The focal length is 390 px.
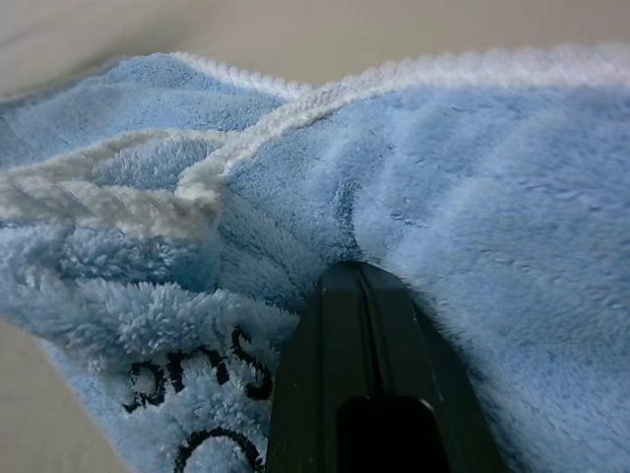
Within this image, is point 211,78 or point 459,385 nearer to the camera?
point 459,385

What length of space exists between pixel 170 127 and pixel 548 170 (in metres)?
0.103

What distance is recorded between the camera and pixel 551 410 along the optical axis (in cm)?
6.7

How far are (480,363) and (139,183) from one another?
90 mm

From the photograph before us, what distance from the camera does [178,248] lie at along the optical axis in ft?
0.235

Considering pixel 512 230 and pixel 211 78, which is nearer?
pixel 512 230

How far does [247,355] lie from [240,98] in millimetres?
86

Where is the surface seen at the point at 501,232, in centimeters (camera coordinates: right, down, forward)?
(3.5, -0.1, 7.0)

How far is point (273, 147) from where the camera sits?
0.330 feet

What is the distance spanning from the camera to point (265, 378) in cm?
7.0

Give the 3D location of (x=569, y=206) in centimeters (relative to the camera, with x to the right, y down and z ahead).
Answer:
(4.4, -0.5, 6.6)

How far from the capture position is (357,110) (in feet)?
0.314

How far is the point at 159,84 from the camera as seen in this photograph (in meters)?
0.147

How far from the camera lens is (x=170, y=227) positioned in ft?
0.232

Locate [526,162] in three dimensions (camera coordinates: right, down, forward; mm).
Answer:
(39, -13, 70)

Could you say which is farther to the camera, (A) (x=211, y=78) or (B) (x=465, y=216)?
(A) (x=211, y=78)

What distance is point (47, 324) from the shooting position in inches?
2.38

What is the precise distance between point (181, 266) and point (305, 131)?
4.8 cm

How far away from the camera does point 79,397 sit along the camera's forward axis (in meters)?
0.103

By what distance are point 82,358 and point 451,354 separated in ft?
0.205

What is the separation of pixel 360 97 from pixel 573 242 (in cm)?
5.8
